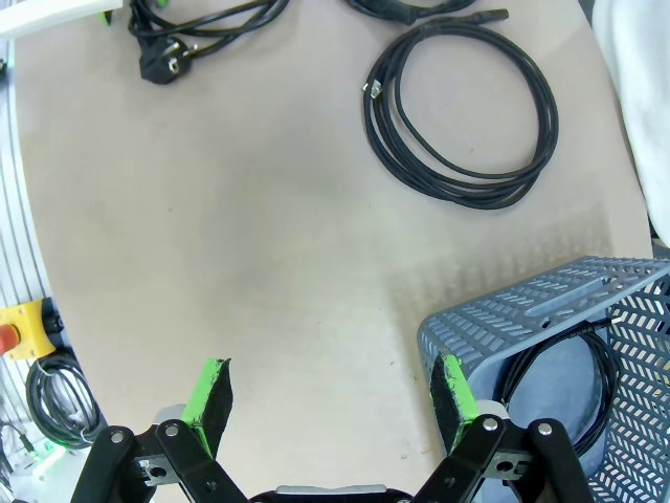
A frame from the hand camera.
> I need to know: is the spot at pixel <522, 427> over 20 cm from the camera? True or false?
true
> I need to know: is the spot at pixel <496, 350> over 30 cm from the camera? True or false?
false
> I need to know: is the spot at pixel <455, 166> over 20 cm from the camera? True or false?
true
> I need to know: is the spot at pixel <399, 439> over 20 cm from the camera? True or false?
true
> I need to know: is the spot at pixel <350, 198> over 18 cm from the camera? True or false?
true
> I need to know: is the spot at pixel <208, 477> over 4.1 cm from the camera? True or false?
true
